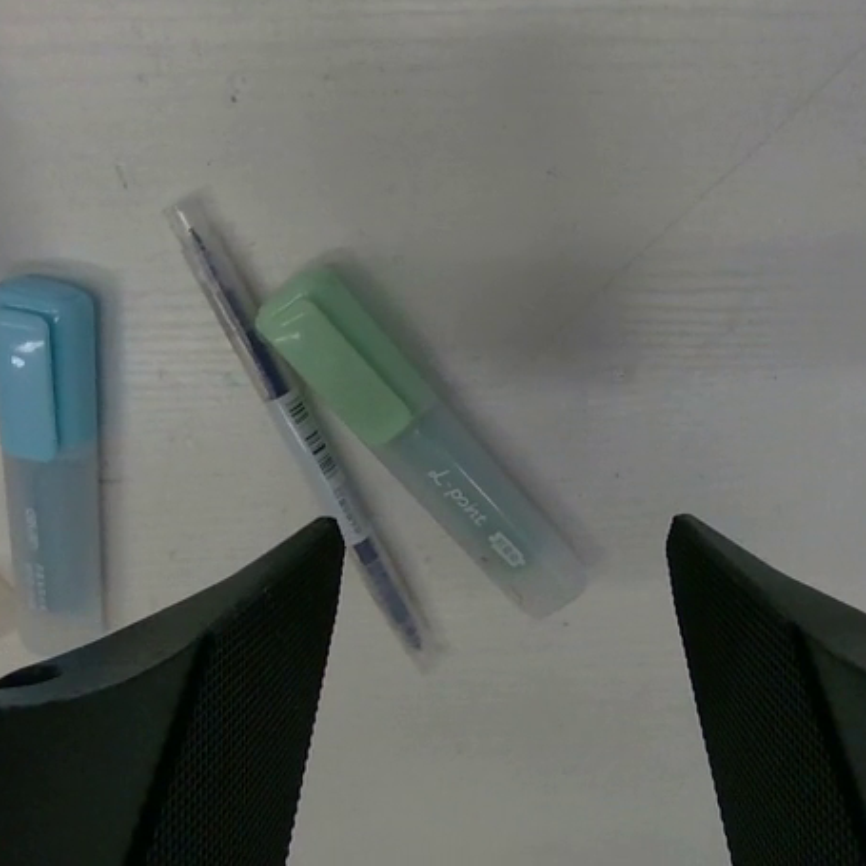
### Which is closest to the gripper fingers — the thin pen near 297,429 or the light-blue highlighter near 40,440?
The thin pen.

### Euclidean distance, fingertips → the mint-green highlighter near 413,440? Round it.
6 centimeters.

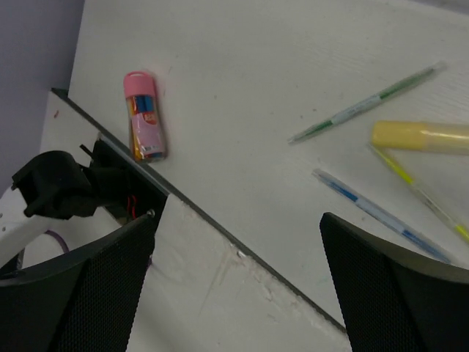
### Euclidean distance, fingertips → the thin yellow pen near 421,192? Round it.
20 centimeters.

